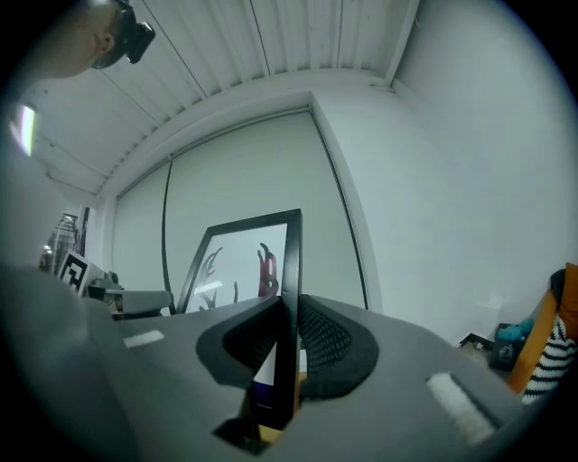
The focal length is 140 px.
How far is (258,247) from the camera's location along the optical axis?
147 millimetres

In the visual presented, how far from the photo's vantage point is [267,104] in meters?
1.072

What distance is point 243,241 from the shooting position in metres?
0.156

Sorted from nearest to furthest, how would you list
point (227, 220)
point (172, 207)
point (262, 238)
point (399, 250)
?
point (262, 238) → point (399, 250) → point (227, 220) → point (172, 207)

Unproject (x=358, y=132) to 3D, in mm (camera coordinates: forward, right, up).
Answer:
(817, 498, 702)

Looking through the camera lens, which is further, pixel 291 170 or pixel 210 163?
pixel 210 163

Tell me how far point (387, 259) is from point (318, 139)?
1.097 meters

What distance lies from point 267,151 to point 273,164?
0.565ft

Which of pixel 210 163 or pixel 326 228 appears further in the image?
pixel 210 163

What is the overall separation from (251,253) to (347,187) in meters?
0.885

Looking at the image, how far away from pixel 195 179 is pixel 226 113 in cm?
74.8

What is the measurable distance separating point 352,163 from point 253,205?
76.1 centimetres

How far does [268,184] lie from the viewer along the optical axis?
1.046 metres

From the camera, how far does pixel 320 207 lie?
37.55 inches

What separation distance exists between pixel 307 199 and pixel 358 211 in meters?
0.374

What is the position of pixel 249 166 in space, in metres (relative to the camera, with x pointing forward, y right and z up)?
(1.110, -0.353, 0.539)

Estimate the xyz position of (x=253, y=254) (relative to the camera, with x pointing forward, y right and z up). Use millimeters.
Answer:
(144, -40, -28)

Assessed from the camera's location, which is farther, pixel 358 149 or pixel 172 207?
pixel 172 207

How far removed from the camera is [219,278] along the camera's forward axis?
5.45 inches

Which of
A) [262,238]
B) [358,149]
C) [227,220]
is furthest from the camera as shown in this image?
[227,220]

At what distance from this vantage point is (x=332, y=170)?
1.001 meters

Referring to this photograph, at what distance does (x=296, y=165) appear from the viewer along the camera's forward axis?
1.049 metres

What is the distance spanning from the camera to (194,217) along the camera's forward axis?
3.578 ft
